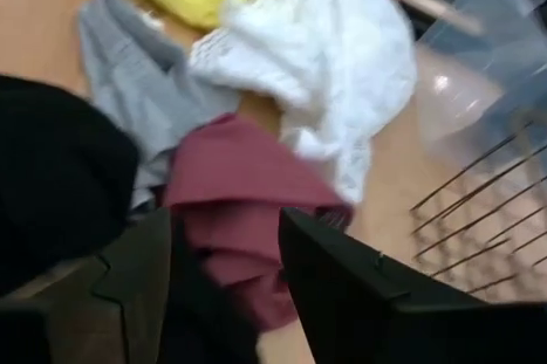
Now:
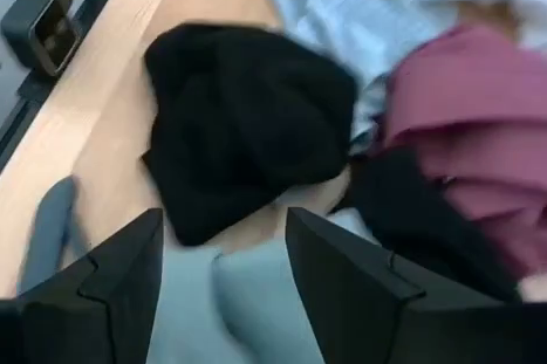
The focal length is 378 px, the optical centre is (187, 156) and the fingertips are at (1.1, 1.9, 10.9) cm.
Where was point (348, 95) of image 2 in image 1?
[131, 166]
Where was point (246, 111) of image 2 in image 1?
[15, 180]
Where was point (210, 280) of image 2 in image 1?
out of view
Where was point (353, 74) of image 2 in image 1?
[140, 147]
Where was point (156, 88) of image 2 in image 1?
out of view
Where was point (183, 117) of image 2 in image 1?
out of view
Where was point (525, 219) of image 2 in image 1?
[265, 283]
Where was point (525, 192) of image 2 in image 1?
[265, 261]
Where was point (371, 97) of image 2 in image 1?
[154, 170]
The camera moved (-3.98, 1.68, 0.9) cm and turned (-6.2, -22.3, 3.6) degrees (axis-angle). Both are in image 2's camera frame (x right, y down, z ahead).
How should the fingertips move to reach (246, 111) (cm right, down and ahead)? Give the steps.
Same point in image 1: (15, 180)
Lens distortion: small
Without the rotation = (15, 180) rotated by (6.2, 22.3, -3.6) degrees = (173, 144)
Parallax in x = 173 - 246 = -73 px
Pixels from centre = 173 - 187 = -14 px
Depth = (focal length * move right - pixels from centre * move ahead) / parallax = (378 * (-3.98) - (-14) * 0.9) / (-73) = (-1504.44 - (-12.6)) / (-73) = -1491.84 / (-73) = 20.4 cm
Right of the camera = (x - centre x) * depth / focal length = (246 - 187) * 20.4 / 378 = 3.2 cm
Down from the camera = (y - centre y) * depth / focal length = (111 - 156) * 20.4 / 378 = -2.4 cm
Offset = (right, down, depth) - fingertips = (3.2, -2.4, 20.4) - (1.1, 1.9, 10.9) = (2.1, -4.3, 9.5) cm
Between the fingers? no
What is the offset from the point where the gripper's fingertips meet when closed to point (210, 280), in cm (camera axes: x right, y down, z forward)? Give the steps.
Same point in image 1: out of view, so can't triangulate
Estimated depth ≈ 14.5 cm
Right of the camera = (x - centre x) * depth / focal length = (210 - 187) * 14.5 / 378 = 0.9 cm
Down from the camera = (y - centre y) * depth / focal length = (280 - 156) * 14.5 / 378 = 4.8 cm
Offset = (right, down, depth) - fingertips = (0.9, 4.8, 14.5) - (1.1, 1.9, 10.9) = (-0.2, 2.9, 3.6) cm
Between the fingers? no
